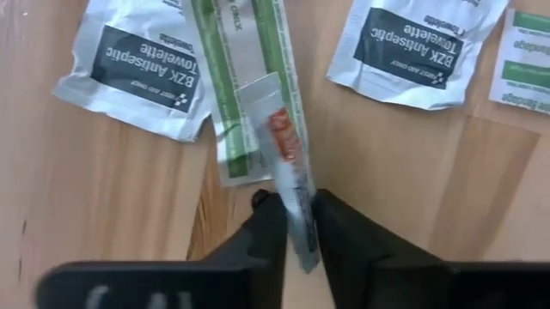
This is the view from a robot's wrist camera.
pixel (76, 250) observed depth: 100 mm.
pixel (183, 49) z distance from camera: 87 mm.
pixel (76, 250)–pixel (246, 15) distance: 101 mm.
pixel (363, 73) z-depth: 91 mm.
camera-to-pixel (60, 165) distance: 95 mm.
measured depth of pixel (381, 224): 100 mm.
pixel (246, 15) distance to camera: 82 mm.
pixel (183, 49) ↔ pixel (381, 224) distance: 90 mm.
